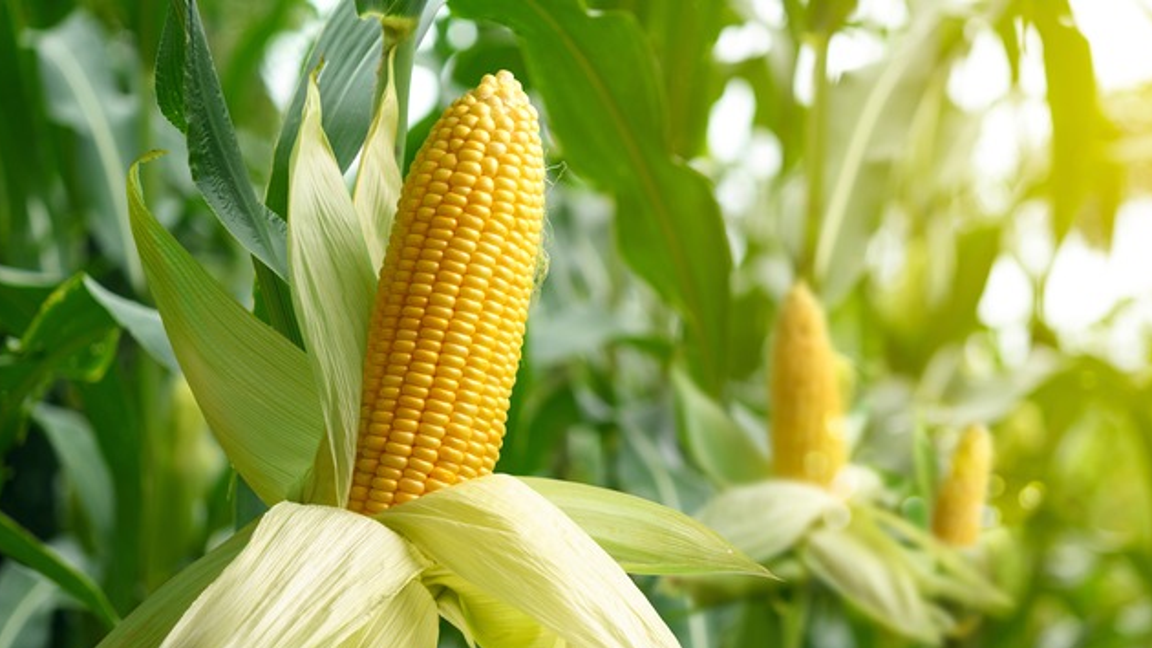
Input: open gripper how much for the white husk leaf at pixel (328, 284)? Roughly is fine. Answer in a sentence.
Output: Side to side, the width of the white husk leaf at pixel (328, 284) is about 3 centimetres.
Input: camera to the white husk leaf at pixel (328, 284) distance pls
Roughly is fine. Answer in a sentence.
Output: The z-distance from the camera to the white husk leaf at pixel (328, 284) is 59 centimetres.
